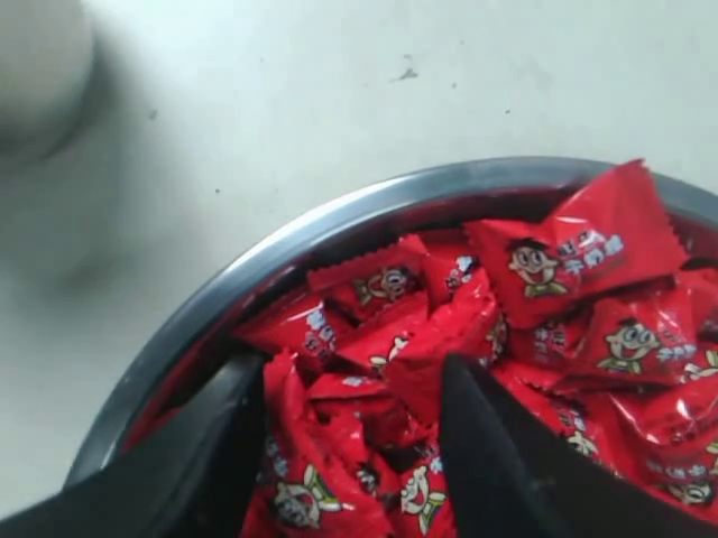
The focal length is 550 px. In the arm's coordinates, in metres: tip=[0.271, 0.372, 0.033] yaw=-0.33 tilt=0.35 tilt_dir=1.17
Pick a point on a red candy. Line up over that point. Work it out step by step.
Red candy: pixel (604, 240)
Spot straight below the gripper: (352, 376)
Gap right in the image: about 0.056 m
Gap up in the image: about 0.034 m
Image right, in the arm's axes = (cos(yaw), sin(yaw)) = (cos(-0.33), sin(-0.33)) = (0.946, -0.324)
Image up, in the arm's axes = (-sin(yaw), cos(yaw)) = (0.324, 0.946)
Move = gap right * image right + gap up * image up = 0.056 * (0.946, -0.324) + 0.034 * (0.324, 0.946) = (0.064, 0.014) m
Target = tip + move = (0.271, 0.372) + (0.064, 0.014) = (0.335, 0.386) m
Length of the move = sqrt(0.064^2 + 0.014^2) = 0.066 m
Lined up to begin with (within 0.02 m)? 0.066 >= 0.02, so no
